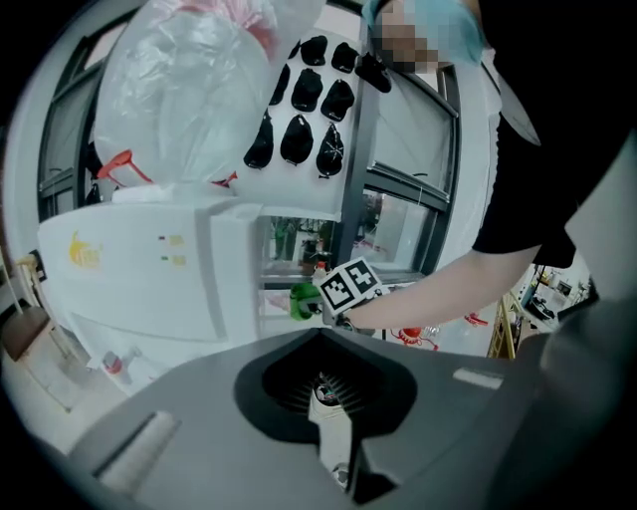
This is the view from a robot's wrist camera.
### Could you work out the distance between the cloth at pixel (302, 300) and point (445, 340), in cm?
Just about 61.2 cm.

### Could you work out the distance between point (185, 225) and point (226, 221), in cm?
Just about 2.4 cm.

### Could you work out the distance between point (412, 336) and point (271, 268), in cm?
Just about 80.4 cm.

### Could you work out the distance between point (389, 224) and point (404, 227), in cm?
Just about 16.7 cm.

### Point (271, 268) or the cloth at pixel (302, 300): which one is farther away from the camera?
point (271, 268)

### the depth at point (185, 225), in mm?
About 67 mm.

